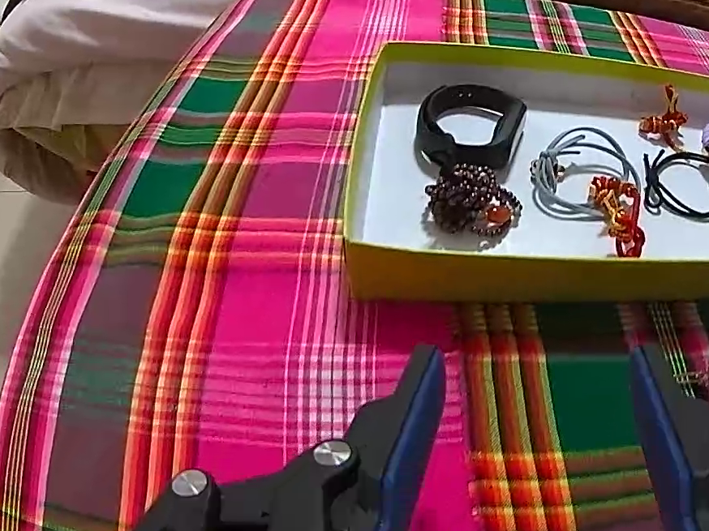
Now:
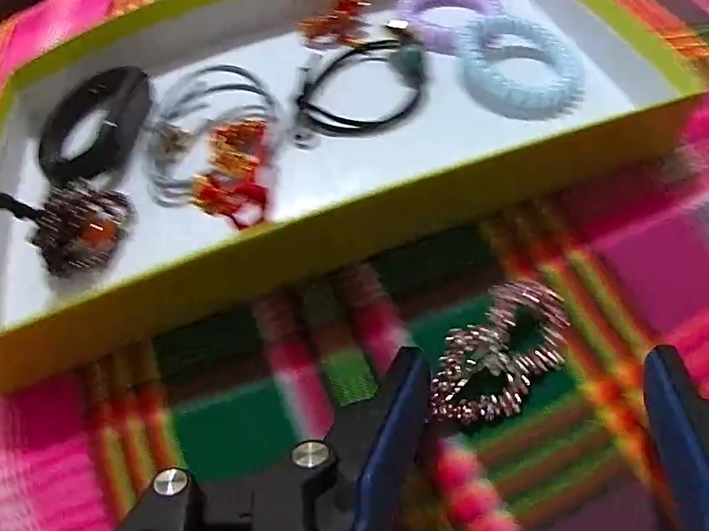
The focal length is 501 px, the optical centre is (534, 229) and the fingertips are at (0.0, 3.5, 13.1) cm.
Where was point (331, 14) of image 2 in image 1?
[665, 120]
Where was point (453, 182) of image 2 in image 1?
out of view
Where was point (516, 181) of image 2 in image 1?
out of view
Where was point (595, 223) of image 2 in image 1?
out of view
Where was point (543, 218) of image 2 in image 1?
out of view
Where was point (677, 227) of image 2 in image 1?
out of view
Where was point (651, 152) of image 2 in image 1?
out of view
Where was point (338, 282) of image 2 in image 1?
[673, 308]
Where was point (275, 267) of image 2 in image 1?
[637, 286]
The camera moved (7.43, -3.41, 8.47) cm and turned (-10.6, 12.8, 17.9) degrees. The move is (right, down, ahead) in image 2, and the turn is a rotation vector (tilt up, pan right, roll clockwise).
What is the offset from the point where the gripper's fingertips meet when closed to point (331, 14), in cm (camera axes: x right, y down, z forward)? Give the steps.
Match in image 1: (665, 120)
Lens distortion: too large to triangulate
Estimated depth: about 20.0 cm
Right of the camera: about -9.3 cm
Down from the camera: about -9.8 cm
Offset = (right, down, depth) - fingertips = (-9.3, -9.8, 20.0) - (0.0, 3.5, 13.1) = (-9.3, -13.3, 6.9) cm
Between the fingers? no
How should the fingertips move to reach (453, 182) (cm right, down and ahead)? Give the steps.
Match in image 1: out of view, so can't triangulate
Estimated depth: about 13.7 cm
Right of the camera = (x - centre x) * depth / focal length = (453 - 534) * 13.7 / 501 = -2.2 cm
Down from the camera = (y - centre y) * depth / focal length = (182 - 229) * 13.7 / 501 = -1.3 cm
Offset = (right, down, depth) - fingertips = (-2.2, -1.3, 13.7) - (0.0, 3.5, 13.1) = (-2.2, -4.8, 0.6) cm
Between the fingers? no
